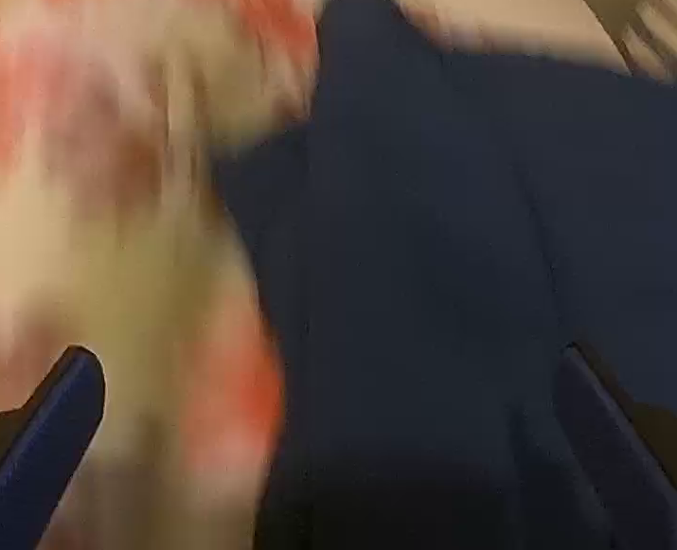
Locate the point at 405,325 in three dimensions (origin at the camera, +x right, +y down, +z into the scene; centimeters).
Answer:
(2.0, 1.6, 17.8)

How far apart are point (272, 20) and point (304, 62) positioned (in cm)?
3.0

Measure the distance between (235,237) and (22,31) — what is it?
10.9cm

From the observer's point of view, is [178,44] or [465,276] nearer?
[465,276]

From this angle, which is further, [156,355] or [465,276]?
[465,276]

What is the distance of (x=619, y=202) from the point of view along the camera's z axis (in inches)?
8.98

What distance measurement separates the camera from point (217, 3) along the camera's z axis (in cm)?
25.9

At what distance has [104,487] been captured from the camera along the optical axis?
5.36 inches

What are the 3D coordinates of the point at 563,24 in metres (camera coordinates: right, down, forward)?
(0.379, -0.405, 0.854)

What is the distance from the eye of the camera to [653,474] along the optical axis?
78 mm

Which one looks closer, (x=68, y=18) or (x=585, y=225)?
(x=68, y=18)

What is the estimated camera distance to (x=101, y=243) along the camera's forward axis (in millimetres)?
163

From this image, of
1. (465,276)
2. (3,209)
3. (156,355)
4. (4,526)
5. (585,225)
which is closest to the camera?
(4,526)

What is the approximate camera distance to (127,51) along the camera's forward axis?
202 millimetres

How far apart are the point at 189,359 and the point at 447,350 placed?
79 mm

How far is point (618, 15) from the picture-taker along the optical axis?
1.114 meters

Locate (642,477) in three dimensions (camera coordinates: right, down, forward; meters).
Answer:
(0.048, 0.034, 0.081)

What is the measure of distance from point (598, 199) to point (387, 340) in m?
0.119

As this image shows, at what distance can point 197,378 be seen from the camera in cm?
17.8

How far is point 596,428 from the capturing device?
0.336ft

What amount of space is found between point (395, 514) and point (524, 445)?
44mm

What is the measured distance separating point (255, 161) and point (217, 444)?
0.358 ft

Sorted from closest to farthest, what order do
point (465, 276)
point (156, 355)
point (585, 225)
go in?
point (156, 355)
point (465, 276)
point (585, 225)
